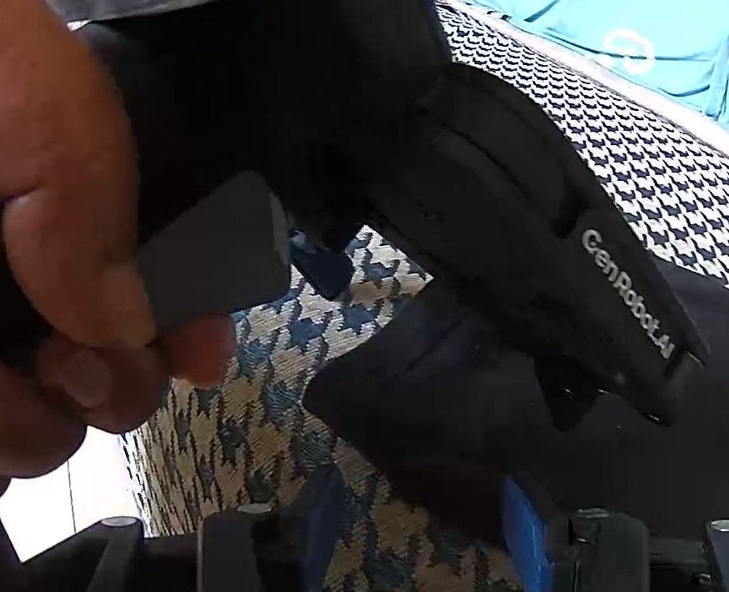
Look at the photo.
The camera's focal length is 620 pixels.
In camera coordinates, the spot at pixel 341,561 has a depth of 6.9 in.
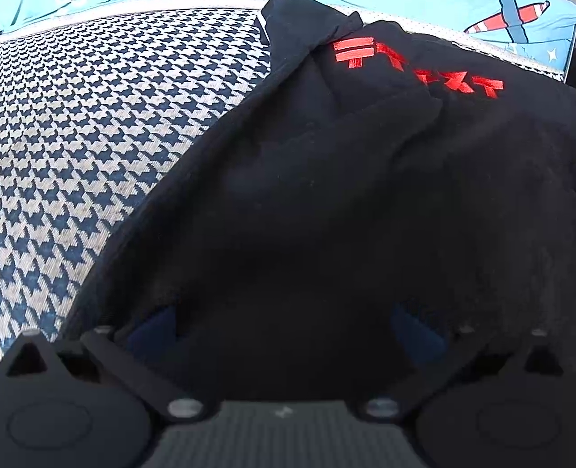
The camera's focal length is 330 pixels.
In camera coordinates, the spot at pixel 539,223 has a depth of 7.9 in.
